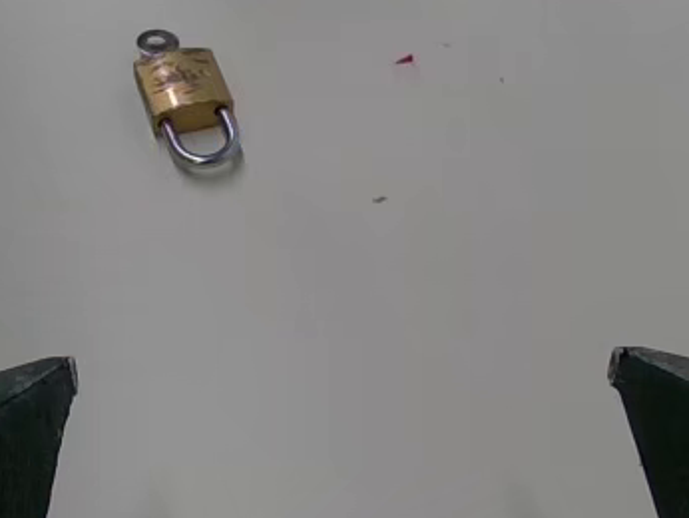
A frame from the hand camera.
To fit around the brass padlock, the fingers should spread 0.023 m.
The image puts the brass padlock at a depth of 0.217 m.
